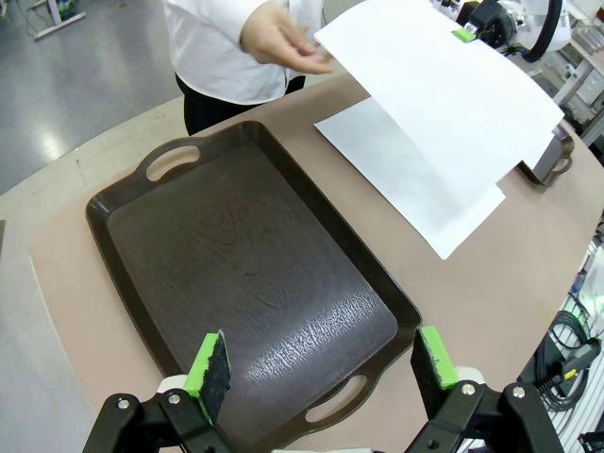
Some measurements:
Question: What is the distance between the camera and point (544, 129), in metres? Reply in plain English.
Answer: Along the camera's viewing axis, point (544, 129) is 0.341 metres out.

Question: How far away from the viewer does the held sheet at (444, 85) sit, in metres? Reply in plain English.
Answer: The distance from the camera to the held sheet at (444, 85) is 0.372 metres.

Question: What's the distance from my viewpoint to point (61, 361), in metres? Reply in plain English.
Answer: The distance between the camera and point (61, 361) comes out to 1.066 metres.

Question: From the camera's point of view, is point (361, 329) more than 0.2 metres away?
Answer: Yes

Question: Which is closer to the camera if you compare point (263, 159) and point (122, 356)? Reply in plain English.
Answer: Between point (263, 159) and point (122, 356), the one closer to the camera is point (122, 356).

Question: Depth to point (486, 408), please. Answer in metres. Reply in plain English.
Answer: The camera is separated from point (486, 408) by 0.085 metres.

Question: Could you estimate how far point (373, 299) is from the camera, in metres? Reply in plain English.
Answer: The distance between the camera and point (373, 299) comes out to 0.424 metres.

Question: Point (486, 408) from point (61, 361), distance, in metres? Reply in plain English.
Answer: A straight line from point (486, 408) to point (61, 361) would be 1.495 metres long.

